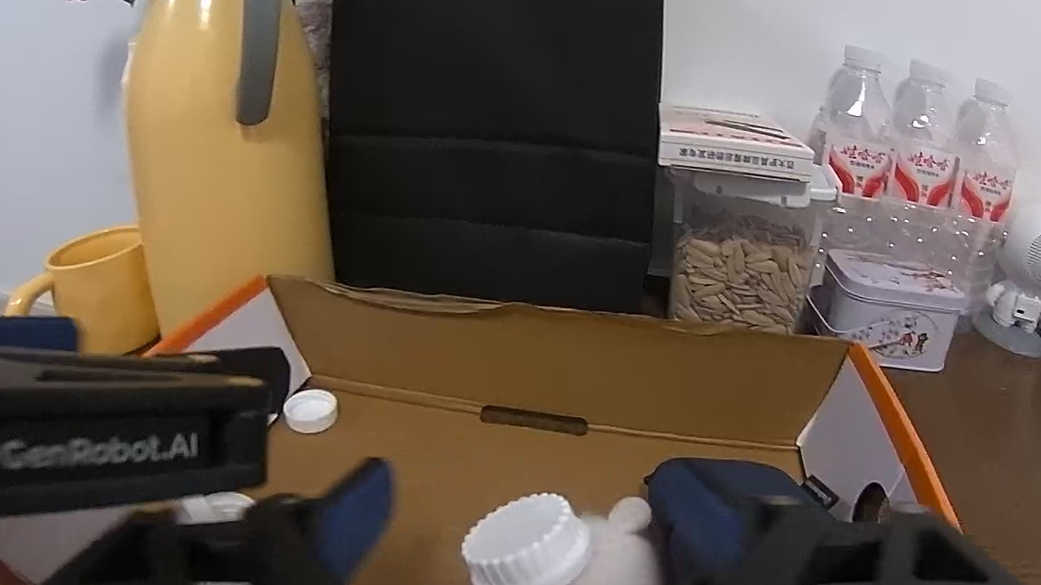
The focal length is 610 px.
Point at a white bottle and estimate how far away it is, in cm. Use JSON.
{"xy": [920, 134], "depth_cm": 40.4}
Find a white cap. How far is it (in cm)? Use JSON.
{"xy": [531, 544], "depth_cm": 17.0}
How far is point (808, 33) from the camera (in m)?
0.426
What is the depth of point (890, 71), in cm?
41.6
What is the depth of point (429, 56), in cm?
40.4
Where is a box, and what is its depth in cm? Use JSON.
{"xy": [748, 236], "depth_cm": 38.5}
